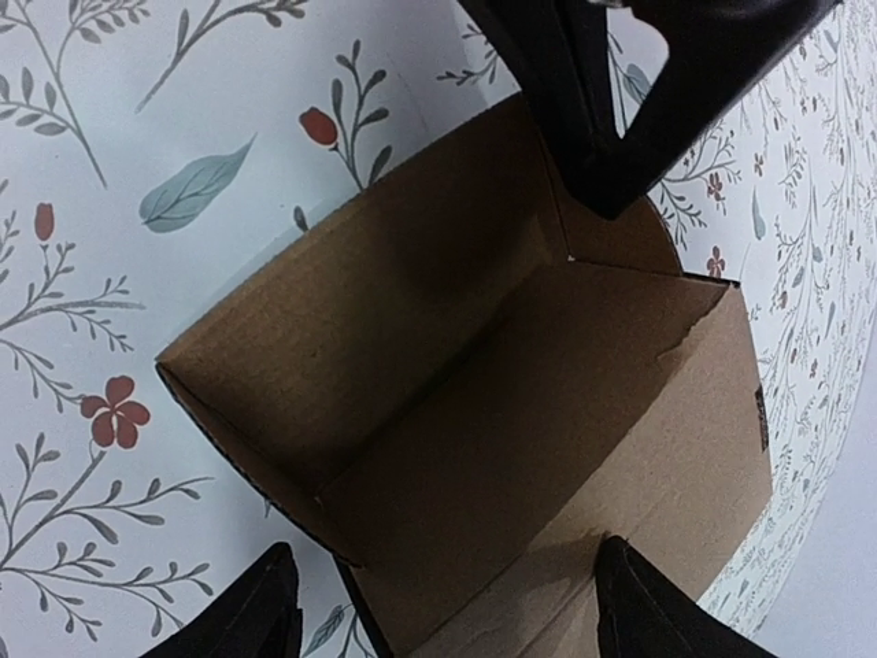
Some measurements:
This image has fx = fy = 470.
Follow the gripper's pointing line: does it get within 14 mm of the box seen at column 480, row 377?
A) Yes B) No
B
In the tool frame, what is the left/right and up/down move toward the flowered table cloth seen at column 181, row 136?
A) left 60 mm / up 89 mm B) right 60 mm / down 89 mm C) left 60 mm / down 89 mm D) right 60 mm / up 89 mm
A
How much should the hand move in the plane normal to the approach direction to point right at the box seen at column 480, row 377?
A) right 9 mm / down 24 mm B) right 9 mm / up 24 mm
B
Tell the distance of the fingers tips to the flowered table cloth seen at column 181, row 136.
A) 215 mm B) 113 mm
B
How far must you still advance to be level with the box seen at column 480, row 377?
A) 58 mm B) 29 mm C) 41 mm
C
